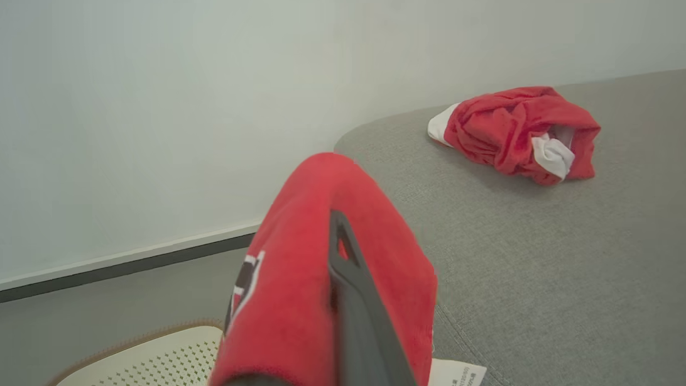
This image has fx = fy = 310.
- In this picture, how far from the camera is the point at 176,5? Measure in cm. Tell me briefly.
- Maybe 48.4 centimetres.
- What's the camera depth reading for the point at 53,241? Measure in cm. Tell me briefly.
- Approximately 63.6 centimetres.
- What's the depth of the point at 207,215 in this frame? Measure in cm. Tell me briefly.
- Approximately 71.3 centimetres.
- Which of these two is further from the camera: the point at 476,71, the point at 102,31? Answer in a sentence.
- The point at 476,71 sits farther back.
- Which is farther away in this picture, the point at 637,195 or the point at 70,19? Answer in a sentence.
- The point at 70,19 is the more distant one.
